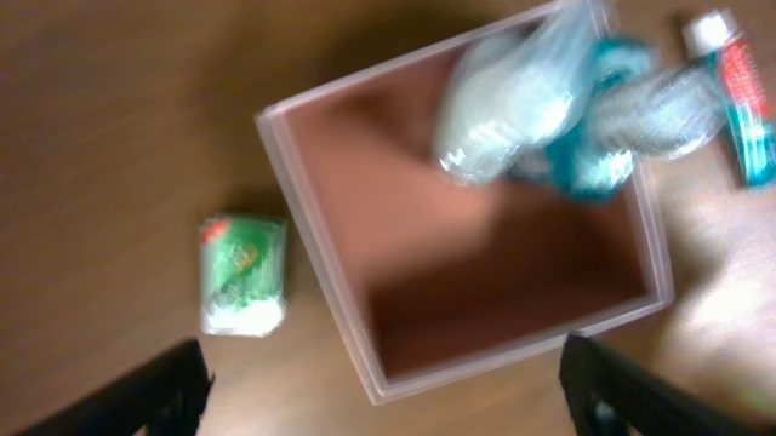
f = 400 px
Before grasping the container at [467, 271], should you move the gripper right? True or false?
true

Which way, and how far, should the hand shift sideways to be centered on the toothpaste tube at [715, 41]? Report lengths in m.
right: 0.235 m

how about the toothpaste tube at [715, 41], up or down from the gripper's centerline in the gripper cam?
up

